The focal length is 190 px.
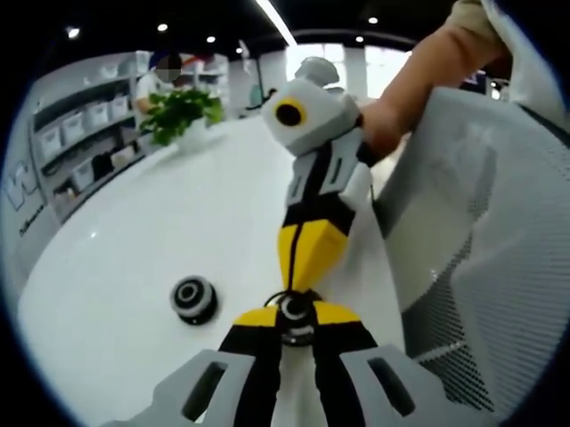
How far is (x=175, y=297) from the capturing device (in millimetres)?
130

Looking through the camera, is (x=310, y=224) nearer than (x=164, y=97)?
Yes

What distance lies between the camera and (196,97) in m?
0.543

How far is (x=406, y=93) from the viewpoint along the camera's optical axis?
0.167 meters

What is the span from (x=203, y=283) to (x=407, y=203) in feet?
0.792

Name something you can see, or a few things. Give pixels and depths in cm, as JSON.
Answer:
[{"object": "held wheel", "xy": [296, 317], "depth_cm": 11.5}]

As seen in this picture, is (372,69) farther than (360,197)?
Yes

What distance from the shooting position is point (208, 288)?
0.463 feet

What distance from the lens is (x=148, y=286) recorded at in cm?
16.0

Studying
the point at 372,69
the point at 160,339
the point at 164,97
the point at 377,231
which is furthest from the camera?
the point at 372,69

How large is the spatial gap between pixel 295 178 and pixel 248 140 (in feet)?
1.868

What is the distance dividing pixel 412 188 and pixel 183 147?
0.774 m

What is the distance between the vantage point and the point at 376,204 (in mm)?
250

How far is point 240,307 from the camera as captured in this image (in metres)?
0.143

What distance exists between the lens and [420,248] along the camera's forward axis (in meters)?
0.177

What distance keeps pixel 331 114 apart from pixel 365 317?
0.161m

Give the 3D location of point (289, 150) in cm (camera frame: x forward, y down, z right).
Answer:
(17.7, -6.6, -0.1)

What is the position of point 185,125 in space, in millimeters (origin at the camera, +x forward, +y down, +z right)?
(567, -345, -394)
